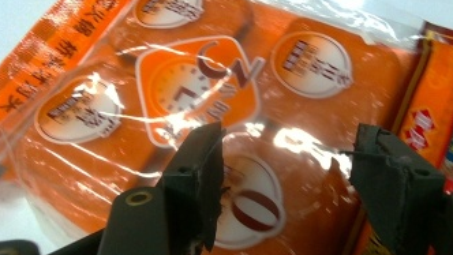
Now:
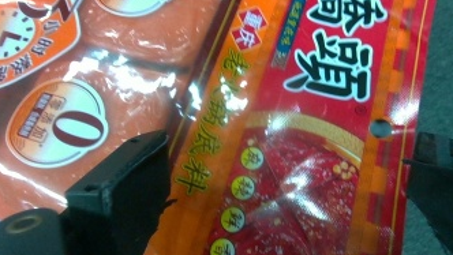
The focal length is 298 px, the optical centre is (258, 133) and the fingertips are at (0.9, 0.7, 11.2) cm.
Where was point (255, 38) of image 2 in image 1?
[424, 141]
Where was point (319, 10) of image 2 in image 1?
out of view
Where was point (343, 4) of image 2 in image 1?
out of view
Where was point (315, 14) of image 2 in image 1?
out of view
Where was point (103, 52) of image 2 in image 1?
[280, 129]
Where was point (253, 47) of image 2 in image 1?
[422, 150]
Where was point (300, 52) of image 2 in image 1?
out of view
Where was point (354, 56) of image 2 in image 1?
out of view
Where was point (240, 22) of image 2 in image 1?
[411, 121]
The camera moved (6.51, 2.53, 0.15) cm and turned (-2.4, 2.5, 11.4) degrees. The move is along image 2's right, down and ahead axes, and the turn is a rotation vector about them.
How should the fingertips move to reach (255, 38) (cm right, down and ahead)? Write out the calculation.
In image 1: (424, 141)
Lens distortion: small
Without the rotation = (424, 141) rotated by (2.4, -2.5, -11.4) degrees = (405, 98)
Disparity in x = 405 - 255 = 150 px
Pixels from centre = 405 - 258 = 147 px
Depth = (focal length * move right - pixels from centre * move ahead) / disparity = (298 * 6.51 - 147 * 0.15) / 150 = (1939.98 - 22.05) / 150 = 1917.93 / 150 = 12.8 cm
Right of the camera = (x - centre x) * depth / focal length = (255 - 258) * 12.8 / 298 = -0.1 cm
Down from the camera = (y - centre y) * depth / focal length = (38 - 133) * 12.8 / 298 = -4.1 cm
Offset = (right, down, depth) - fingertips = (-0.1, -4.1, 12.8) - (0.9, 0.7, 11.2) = (-1.0, -4.8, 1.6) cm
Between the fingers? no
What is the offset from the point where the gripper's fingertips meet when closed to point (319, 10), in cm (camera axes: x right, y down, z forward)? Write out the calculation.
In image 1: out of view, so can't triangulate
Estimated depth ~ 13.0 cm
Right of the camera = (x - centre x) * depth / focal length = (319 - 258) * 13.0 / 298 = 2.7 cm
Down from the camera = (y - centre y) * depth / focal length = (10 - 133) * 13.0 / 298 = -5.4 cm
Offset = (right, down, depth) - fingertips = (2.7, -5.4, 13.0) - (0.9, 0.7, 11.2) = (1.8, -6.1, 1.8) cm
Between the fingers? no
